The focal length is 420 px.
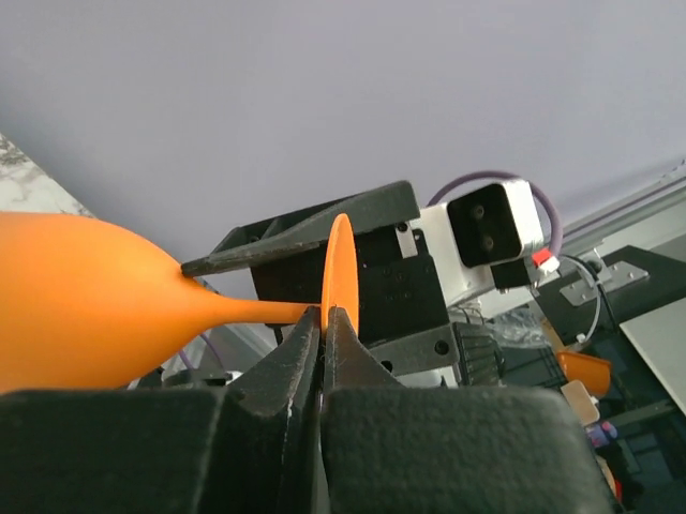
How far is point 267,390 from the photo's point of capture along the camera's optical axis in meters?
0.08

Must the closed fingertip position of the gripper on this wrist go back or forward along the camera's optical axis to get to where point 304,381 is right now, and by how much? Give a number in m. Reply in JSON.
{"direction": "back", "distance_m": 0.062}

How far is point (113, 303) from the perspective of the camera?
13.9 cm

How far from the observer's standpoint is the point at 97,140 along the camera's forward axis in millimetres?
611

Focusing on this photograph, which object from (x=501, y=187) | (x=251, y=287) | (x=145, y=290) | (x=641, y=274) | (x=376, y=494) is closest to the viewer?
(x=376, y=494)

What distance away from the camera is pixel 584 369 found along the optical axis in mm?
2243

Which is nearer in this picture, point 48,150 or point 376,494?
point 376,494

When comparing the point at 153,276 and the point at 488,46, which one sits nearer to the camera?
the point at 153,276

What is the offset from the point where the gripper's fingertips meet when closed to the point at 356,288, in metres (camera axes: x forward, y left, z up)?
(0.037, -0.011, 0.007)

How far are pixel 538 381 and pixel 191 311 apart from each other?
2472 mm

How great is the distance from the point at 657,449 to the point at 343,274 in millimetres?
3863

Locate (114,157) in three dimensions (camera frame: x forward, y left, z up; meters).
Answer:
(0.627, 0.350, 0.157)

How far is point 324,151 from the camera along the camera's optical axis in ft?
2.05

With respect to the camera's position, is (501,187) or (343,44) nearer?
(501,187)

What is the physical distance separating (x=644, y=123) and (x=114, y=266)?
0.71 meters

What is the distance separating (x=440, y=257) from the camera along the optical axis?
24.6 cm

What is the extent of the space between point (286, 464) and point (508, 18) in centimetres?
59.9

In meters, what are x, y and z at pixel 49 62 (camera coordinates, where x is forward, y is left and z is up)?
(0.549, 0.392, 0.264)

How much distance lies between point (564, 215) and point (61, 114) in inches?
30.85

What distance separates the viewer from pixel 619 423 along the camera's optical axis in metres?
2.21

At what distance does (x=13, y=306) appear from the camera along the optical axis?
0.12m

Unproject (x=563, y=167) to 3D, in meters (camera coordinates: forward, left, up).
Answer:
(0.638, -0.332, 0.145)

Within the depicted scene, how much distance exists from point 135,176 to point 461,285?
58.0 cm

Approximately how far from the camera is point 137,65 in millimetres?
553

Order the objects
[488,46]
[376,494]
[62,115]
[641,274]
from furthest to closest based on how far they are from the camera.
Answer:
1. [641,274]
2. [62,115]
3. [488,46]
4. [376,494]

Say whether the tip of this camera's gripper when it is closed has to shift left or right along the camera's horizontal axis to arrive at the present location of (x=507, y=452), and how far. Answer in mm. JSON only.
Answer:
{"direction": "right", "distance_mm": 19}

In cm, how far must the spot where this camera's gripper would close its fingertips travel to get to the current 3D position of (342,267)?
2.0
